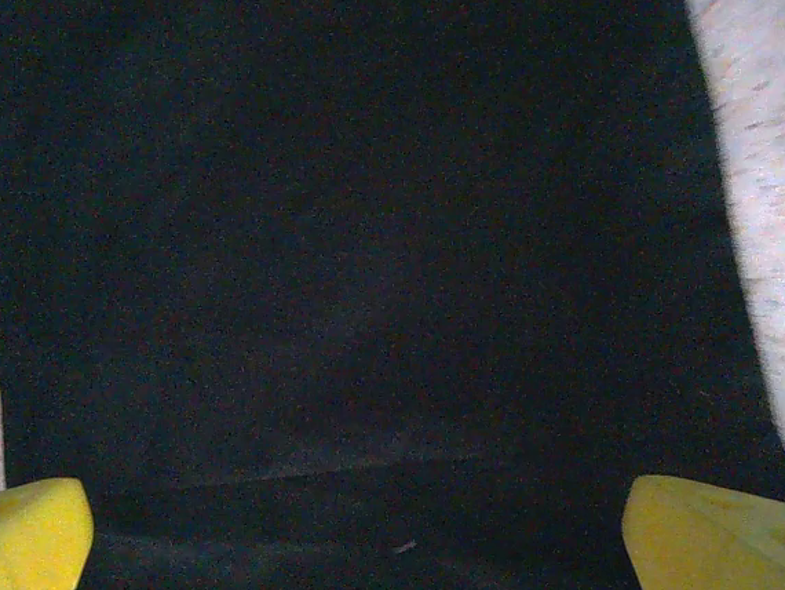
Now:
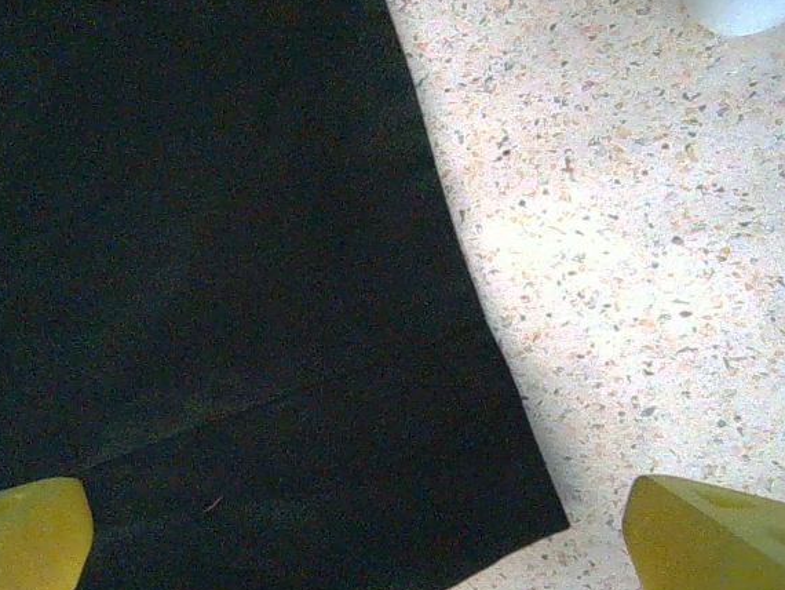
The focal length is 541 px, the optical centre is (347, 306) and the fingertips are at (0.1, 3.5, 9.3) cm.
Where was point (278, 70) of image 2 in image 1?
[538, 88]
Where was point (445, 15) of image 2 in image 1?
[764, 26]
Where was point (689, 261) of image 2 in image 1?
out of view
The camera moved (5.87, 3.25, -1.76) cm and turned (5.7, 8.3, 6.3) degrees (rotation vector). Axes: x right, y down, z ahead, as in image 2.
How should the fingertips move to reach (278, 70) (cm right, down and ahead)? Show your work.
Match in image 1: (538, 88)
Lens distortion: small
Without the rotation = (538, 88) rotated by (-5.7, -8.3, -6.3) degrees = (429, 141)
Disparity in x = 429 − 278 = 151 px
Pixels from centre = 429 − 347 = 82 px
Depth = (focal length × move right − pixels from centre × move ahead) / disparity = (541 × 5.87 − 82 × (-1.76)) / 151 = (3175.67 − (-144.32)) / 151 = 3319.99 / 151 = 22.0 cm
Right of the camera = (x − centre x) × depth / focal length = (278 − 347) × 22.0 / 541 = -2.8 cm
Down from the camera = (y − centre y) × depth / focal length = (70 − 306) × 22.0 / 541 = -9.6 cm
Offset = (right, down, depth) − fingertips = (-2.8, -9.6, 22.0) − (0.1, 3.5, 9.3) = (-2.9, -13.1, 12.7) cm
Is that point where the fingertips would close? no
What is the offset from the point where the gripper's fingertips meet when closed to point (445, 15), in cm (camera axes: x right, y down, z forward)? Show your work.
Match in image 1: (764, 26)
Lens distortion: small
Without the rotation = (764, 26) rotated by (-5.7, -8.3, -6.3) degrees = (611, 78)
Disparity in x = 611 − 445 = 166 px
Pixels from centre = 611 − 347 = 264 px
Depth = (focal length × move right − pixels from centre × move ahead) / disparity = (541 × 5.87 − 264 × (-1.76)) / 166 = (3175.67 − (-464.64)) / 166 = 3640.31 / 166 = 21.9 cm
Right of the camera = (x − centre x) × depth / focal length = (445 − 347) × 21.9 / 541 = 4.0 cm
Down from the camera = (y − centre y) × depth / focal length = (15 − 306) × 21.9 / 541 = -11.8 cm
Offset = (right, down, depth) − fingertips = (4.0, -11.8, 21.9) − (0.1, 3.5, 9.3) = (3.9, -15.3, 12.6) cm
Is that point where the fingertips would close? no
